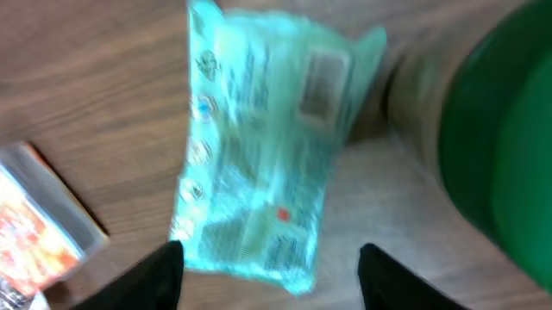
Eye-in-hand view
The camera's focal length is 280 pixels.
How far ahead along the tool axis is the teal packet near x=258, y=147 from the TCP? Roughly 4.8 centimetres
The teal packet near x=258, y=147: lateral and vertical shift needed to align the TCP? 0.7 centimetres to the left and 1.9 centimetres up
